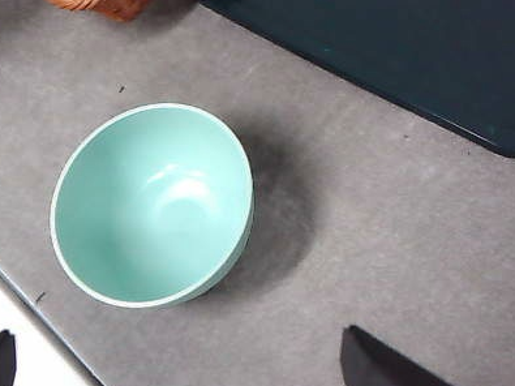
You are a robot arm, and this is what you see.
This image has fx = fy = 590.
- the dark tray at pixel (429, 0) side relative to gripper (left/right): Right.
- left or right from the gripper to the mint-green bowl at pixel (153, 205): Left.
- the mint-green bowl approach depth from fingertips: 9.9 in.
- remaining TCP advance to the dark tray: 11.0 in.
- wrist cam up-down from the gripper's centerline to the dark tray: Up: 2.3 in.
